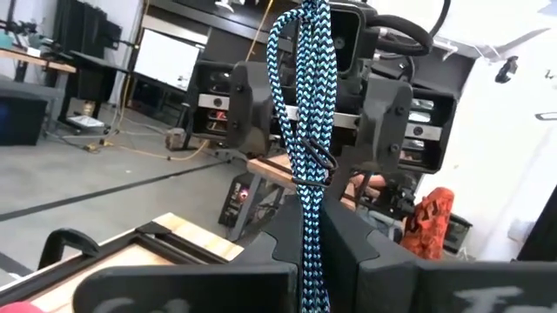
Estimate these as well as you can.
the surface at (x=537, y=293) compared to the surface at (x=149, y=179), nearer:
The surface at (x=537, y=293)
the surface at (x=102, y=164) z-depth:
3.02 metres
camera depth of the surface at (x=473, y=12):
3.54 metres
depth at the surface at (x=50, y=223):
1.86 metres
